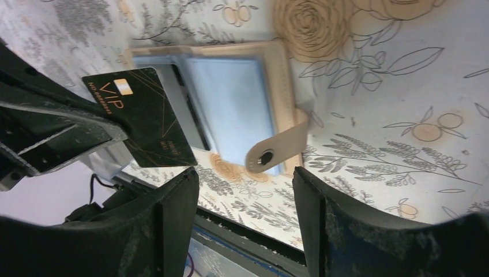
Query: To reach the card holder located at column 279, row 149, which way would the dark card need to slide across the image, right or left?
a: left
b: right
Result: b
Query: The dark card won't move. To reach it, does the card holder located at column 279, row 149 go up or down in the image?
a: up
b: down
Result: a
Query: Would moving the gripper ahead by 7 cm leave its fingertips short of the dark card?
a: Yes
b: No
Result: b
